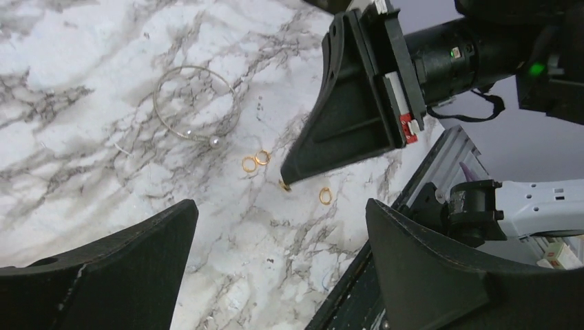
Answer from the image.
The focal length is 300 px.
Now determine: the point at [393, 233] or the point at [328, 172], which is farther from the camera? the point at [328, 172]
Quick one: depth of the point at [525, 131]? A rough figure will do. 24 in
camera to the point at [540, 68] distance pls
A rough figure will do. 8 in
